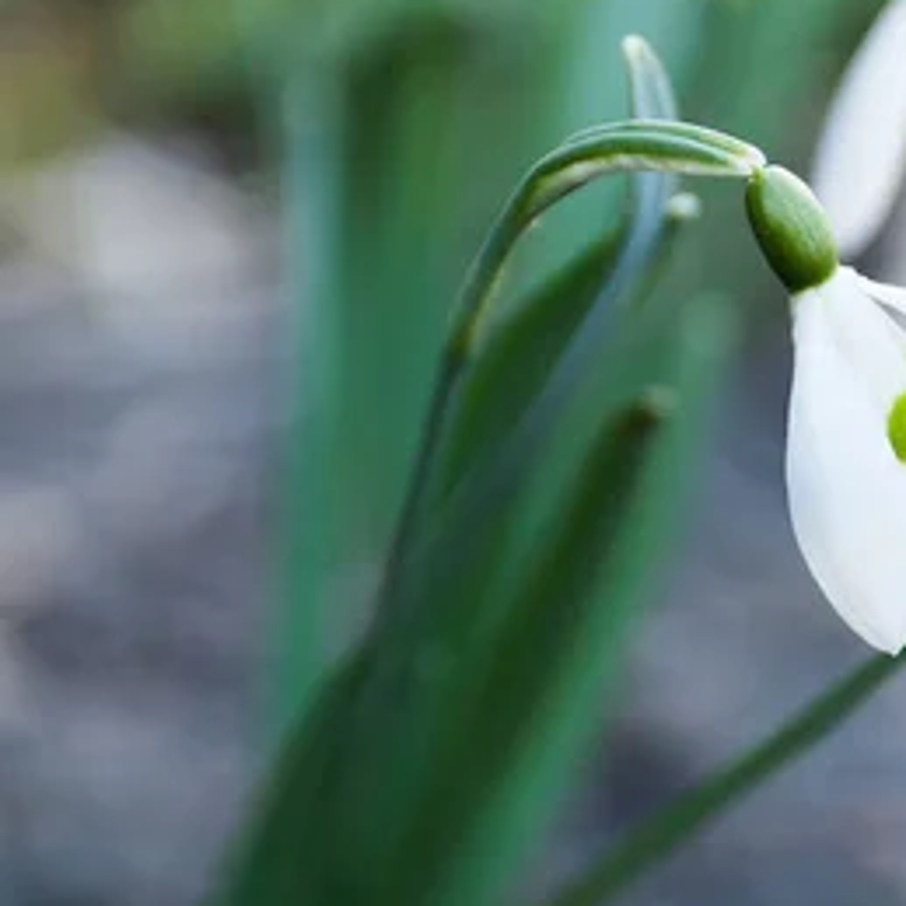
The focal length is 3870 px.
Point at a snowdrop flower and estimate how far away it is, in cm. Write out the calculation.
Position in the image: (893, 407)
Endpoints: (799, 180), (904, 645)
Apparent size = √((904 − 799)² + (645 − 180)²) = 477 px
Actual size ≈ 2.6 cm
Distance from the camera = focal length × actual size ÷ apparent size = 3870 × 2.6 ÷ 477 = 21.1 cm
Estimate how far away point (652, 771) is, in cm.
38.1
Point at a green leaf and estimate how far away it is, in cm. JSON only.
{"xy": [526, 718], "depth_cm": 26.9}
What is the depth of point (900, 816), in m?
0.374
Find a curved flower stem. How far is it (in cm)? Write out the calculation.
Position in the image: (515, 225)
Endpoints: (383, 606), (655, 120)
Apparent size = √((655 − 383)² + (606 − 120)²) = 557 px
Actual size ≈ 3.1 cm
Distance from the camera = focal length × actual size ÷ apparent size = 3870 × 3.1 ÷ 557 = 21.5 cm
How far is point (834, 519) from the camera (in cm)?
21.2
